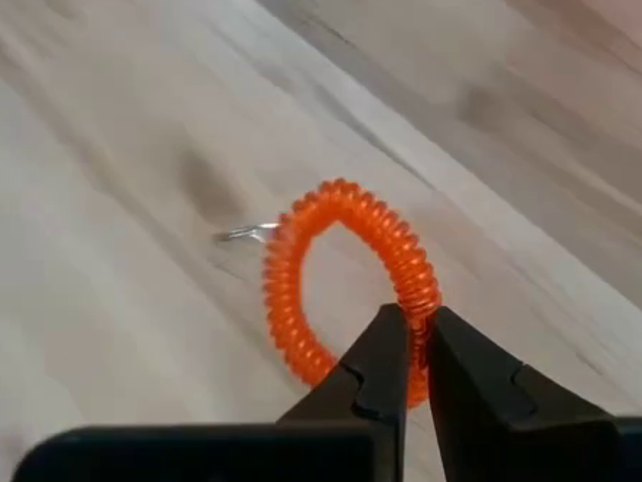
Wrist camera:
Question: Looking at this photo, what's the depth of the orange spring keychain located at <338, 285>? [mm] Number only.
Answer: 159

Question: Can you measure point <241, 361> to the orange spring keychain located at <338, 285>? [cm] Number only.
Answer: 5.0

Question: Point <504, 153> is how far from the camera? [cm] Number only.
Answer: 13.3

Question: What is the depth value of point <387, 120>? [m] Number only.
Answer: 0.151

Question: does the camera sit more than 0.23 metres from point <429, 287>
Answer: No

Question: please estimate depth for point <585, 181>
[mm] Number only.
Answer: 123

